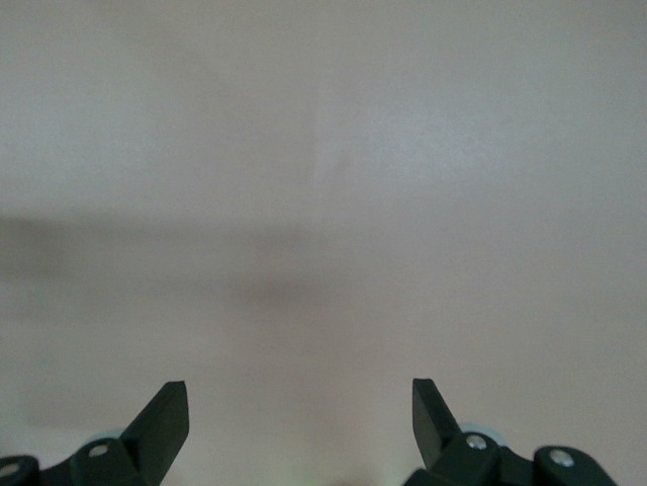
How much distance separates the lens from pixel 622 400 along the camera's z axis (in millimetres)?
641

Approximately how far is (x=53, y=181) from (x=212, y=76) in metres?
0.330

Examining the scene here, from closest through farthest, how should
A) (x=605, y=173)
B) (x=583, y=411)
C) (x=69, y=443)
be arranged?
1. (x=605, y=173)
2. (x=583, y=411)
3. (x=69, y=443)

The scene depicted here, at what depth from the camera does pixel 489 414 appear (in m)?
0.663

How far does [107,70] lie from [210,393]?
22.44 inches

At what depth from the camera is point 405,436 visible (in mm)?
683

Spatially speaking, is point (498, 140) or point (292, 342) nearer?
point (498, 140)

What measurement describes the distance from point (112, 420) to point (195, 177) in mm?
483

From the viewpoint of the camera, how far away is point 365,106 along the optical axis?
1.967 ft

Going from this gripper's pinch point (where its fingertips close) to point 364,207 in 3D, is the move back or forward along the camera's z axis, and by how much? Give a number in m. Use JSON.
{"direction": "forward", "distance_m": 0.461}

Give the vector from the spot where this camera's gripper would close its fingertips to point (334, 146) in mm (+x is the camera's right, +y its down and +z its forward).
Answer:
(23, -213, 449)

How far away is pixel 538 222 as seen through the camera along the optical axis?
60.7cm

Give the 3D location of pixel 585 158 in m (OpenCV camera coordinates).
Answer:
(0.393, -0.130, 0.586)

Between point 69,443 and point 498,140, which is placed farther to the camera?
point 69,443

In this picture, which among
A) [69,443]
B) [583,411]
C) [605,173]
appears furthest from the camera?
[69,443]

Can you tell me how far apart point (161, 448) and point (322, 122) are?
54.6 centimetres

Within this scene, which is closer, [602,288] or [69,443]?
[602,288]

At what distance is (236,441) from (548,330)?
577 mm

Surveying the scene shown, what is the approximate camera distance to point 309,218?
2.080ft

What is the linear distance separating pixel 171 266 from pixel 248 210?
16.9 cm

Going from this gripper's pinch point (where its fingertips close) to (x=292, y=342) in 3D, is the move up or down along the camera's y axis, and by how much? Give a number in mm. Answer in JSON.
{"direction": "down", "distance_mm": 108}

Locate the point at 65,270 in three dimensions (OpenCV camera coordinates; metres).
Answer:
(-0.460, 0.046, 0.683)

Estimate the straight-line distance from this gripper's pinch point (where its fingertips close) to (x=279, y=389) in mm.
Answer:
563

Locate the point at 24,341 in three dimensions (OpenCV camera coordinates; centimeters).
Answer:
(-55.4, 17.8, 71.2)

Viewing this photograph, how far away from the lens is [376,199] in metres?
0.621

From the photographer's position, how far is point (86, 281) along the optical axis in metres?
0.684

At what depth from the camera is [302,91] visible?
603 millimetres
